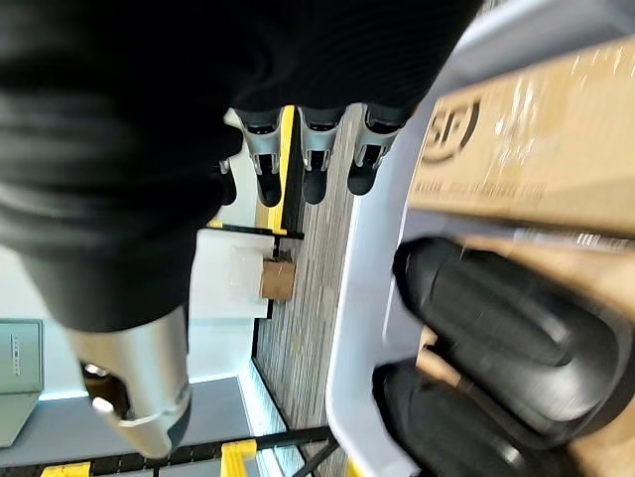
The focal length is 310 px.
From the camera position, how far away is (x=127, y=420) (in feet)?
0.244

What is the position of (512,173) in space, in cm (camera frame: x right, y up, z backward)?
(19.0, 7.2, -28.4)

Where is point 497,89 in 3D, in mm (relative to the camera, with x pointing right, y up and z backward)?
(183, 153, -295)

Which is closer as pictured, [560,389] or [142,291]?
[142,291]

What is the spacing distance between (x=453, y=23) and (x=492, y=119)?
0.953ft

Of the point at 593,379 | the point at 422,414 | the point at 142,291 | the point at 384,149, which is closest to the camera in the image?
the point at 142,291

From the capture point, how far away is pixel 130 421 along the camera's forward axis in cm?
7.5

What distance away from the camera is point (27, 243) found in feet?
0.167

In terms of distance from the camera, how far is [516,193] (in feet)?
0.924

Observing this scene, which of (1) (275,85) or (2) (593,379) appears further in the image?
(2) (593,379)

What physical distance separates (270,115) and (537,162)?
26.0cm

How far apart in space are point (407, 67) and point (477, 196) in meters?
0.283

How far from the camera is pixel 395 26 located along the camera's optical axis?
0.062 meters

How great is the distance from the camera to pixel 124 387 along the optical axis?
0.069m

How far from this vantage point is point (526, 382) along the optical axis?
0.288m

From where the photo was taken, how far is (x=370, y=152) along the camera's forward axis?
13.8 cm

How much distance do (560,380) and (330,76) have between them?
0.320m

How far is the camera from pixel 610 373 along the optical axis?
0.234m

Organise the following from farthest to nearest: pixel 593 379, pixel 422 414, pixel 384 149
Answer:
1. pixel 422 414
2. pixel 593 379
3. pixel 384 149

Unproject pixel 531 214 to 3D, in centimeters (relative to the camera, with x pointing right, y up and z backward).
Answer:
(19.7, 3.4, -27.1)

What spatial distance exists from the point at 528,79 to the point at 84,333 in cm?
35.8

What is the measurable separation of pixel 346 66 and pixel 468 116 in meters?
0.311

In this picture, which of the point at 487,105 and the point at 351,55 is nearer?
the point at 351,55
